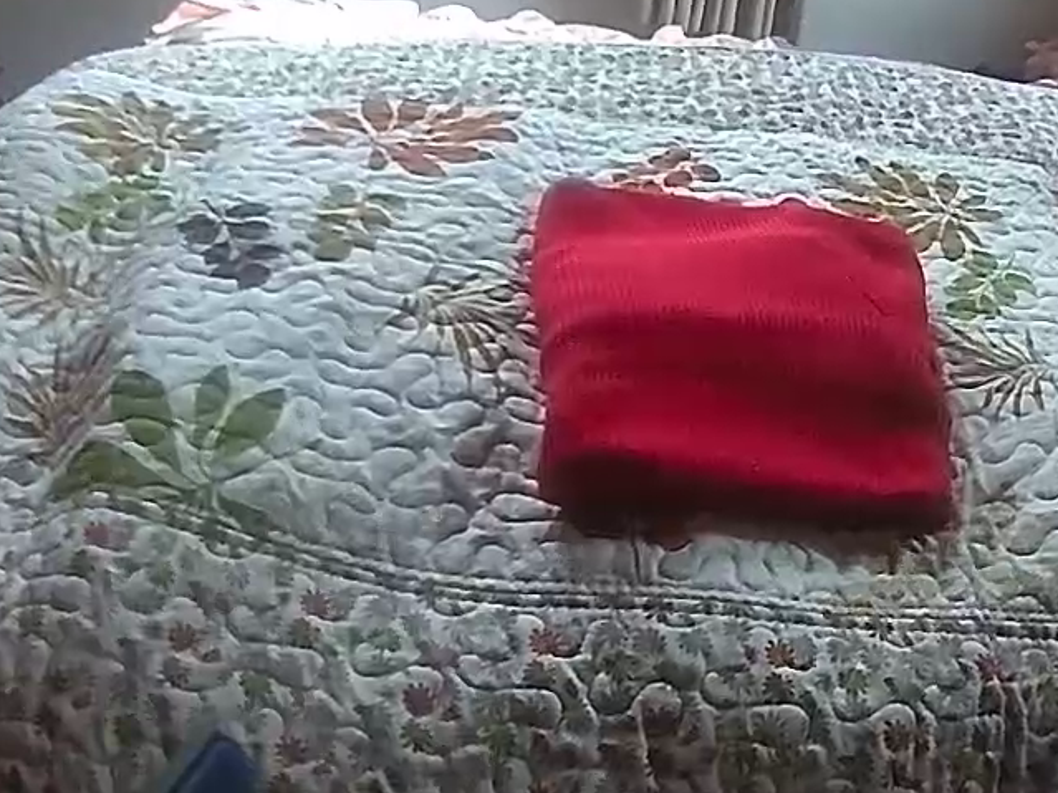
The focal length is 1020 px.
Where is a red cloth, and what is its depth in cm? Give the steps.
Location: (740, 361)
Endpoints: (539, 353), (941, 359)
Size in pixels = √((941 - 539)² + (359 - 353)²) = 402 px
Real size ≈ 21.7 cm
Depth = focal length × real size / size in pixels = 1020 × 21.7 / 402 = 55.1 cm
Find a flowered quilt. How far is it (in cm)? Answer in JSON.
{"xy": [0, 378], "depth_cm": 46.3}
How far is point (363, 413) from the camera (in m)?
0.49
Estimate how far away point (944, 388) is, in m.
0.58
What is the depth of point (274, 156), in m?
0.65
